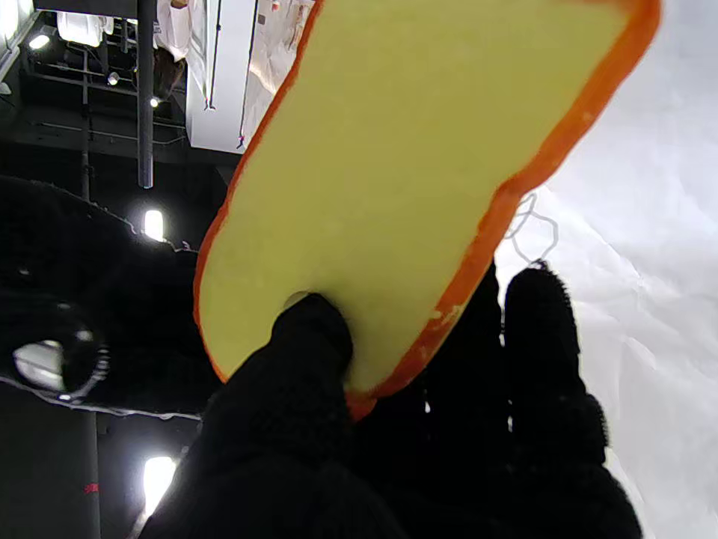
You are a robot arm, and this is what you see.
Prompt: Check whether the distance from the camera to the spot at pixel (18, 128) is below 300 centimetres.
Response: No

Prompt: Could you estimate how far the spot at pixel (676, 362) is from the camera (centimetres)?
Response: About 60.2 centimetres

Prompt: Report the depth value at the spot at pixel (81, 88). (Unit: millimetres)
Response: About 5469 millimetres

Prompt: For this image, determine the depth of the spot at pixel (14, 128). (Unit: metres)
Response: About 5.050 metres

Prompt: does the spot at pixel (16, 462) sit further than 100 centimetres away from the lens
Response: Yes

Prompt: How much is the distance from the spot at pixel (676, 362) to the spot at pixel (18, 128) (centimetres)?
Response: About 658.2 centimetres

